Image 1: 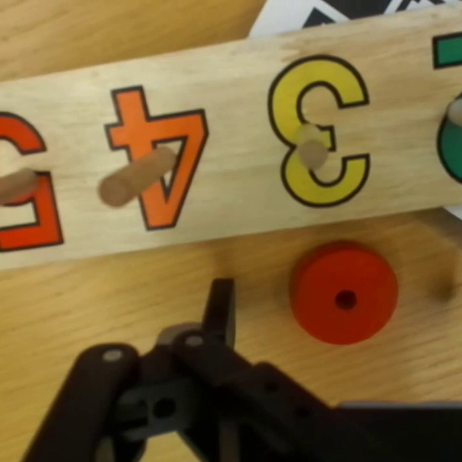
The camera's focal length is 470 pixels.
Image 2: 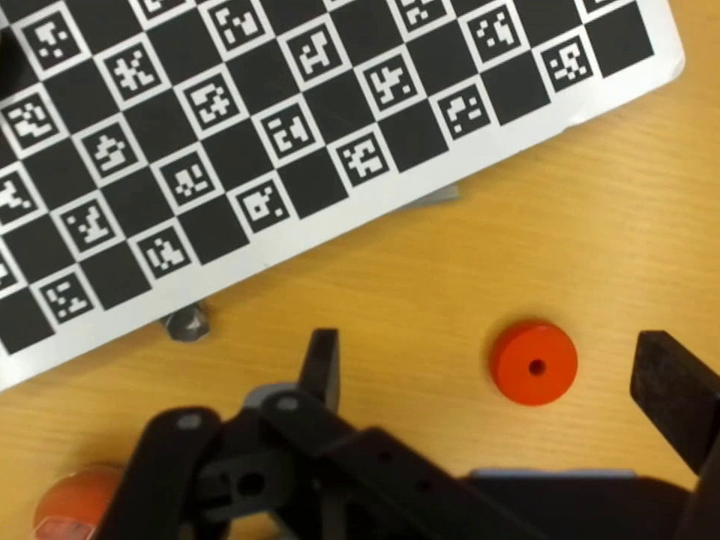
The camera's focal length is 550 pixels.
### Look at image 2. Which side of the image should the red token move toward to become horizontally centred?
Left

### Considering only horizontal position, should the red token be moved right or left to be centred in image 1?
Left

